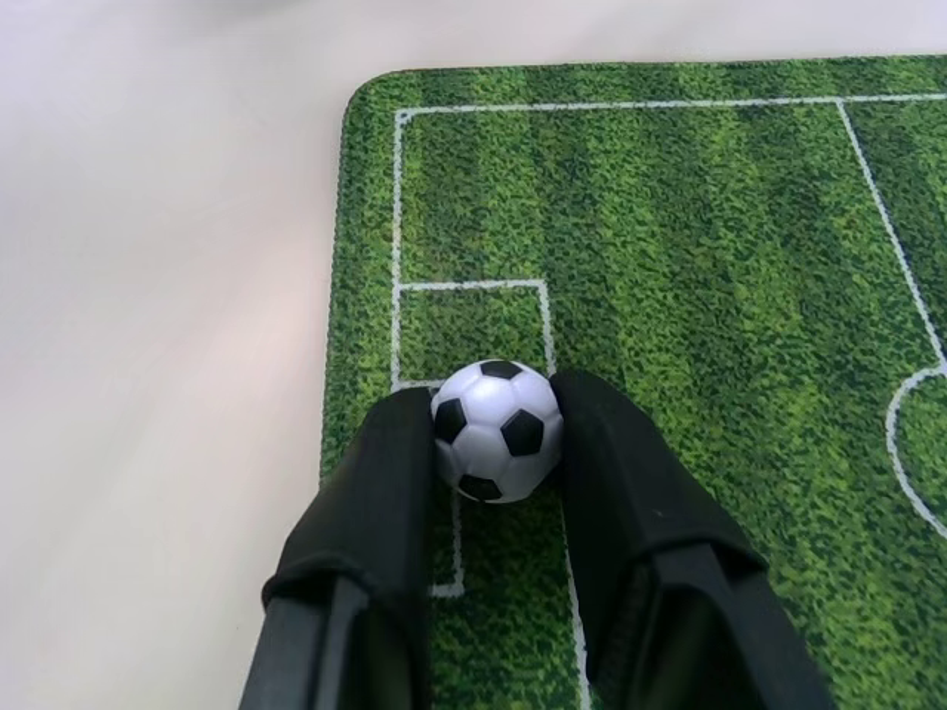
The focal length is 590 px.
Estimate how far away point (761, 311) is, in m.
0.12
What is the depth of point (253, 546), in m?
0.10
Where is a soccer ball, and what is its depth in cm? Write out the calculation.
Location: (497, 420)
Edge pixels: (492, 360), (504, 501)
Apparent size = sqrt((504 - 492)^2 + (501 - 360)^2) = 142 px
Physical size: about 2.1 cm
Distance from the camera = focal length * physical size / apparent size = 590 * 2.1 / 142 = 8.7 cm
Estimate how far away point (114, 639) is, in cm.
9.9
